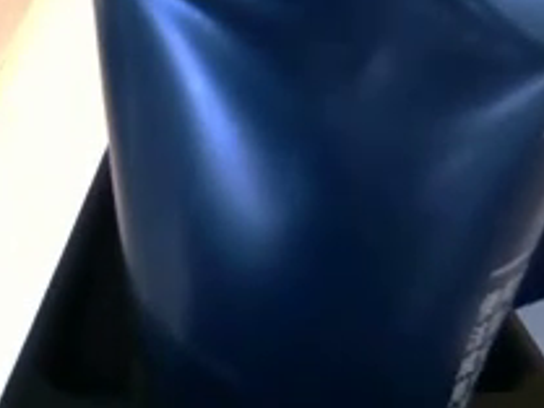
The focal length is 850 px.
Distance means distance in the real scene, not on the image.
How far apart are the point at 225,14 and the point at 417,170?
1.5cm

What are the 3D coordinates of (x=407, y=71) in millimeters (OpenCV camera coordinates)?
(8, -8, 50)

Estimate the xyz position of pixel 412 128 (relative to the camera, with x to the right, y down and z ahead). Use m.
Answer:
(0.008, -0.005, 0.052)

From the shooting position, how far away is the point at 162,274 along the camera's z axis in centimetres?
6.0

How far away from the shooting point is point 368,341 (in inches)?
2.39

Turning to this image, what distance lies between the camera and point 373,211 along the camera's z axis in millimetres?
55

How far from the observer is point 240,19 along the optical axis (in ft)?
0.160

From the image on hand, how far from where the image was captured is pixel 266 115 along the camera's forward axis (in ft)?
0.169

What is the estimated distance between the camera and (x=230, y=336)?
6.1 centimetres

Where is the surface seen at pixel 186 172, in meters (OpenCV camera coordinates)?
(-0.006, -0.002, 0.054)

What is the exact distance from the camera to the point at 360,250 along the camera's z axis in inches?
2.22

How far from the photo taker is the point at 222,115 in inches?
2.03

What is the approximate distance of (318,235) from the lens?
0.056 meters
